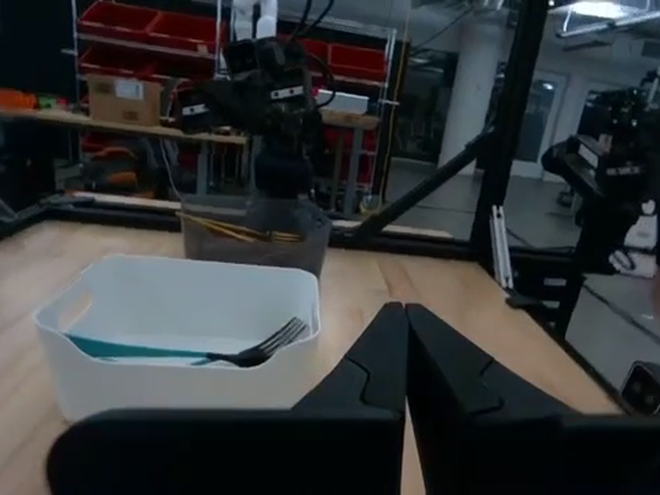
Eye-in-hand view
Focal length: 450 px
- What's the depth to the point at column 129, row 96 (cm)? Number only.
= 264.6
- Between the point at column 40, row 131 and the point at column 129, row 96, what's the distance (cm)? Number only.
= 65.9
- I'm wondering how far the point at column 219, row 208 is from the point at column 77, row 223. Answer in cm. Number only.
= 25.5
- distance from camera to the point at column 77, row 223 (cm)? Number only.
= 73.7
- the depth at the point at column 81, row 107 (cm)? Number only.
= 290.4
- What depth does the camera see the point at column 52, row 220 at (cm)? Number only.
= 73.7
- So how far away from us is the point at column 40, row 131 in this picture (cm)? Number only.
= 284.6
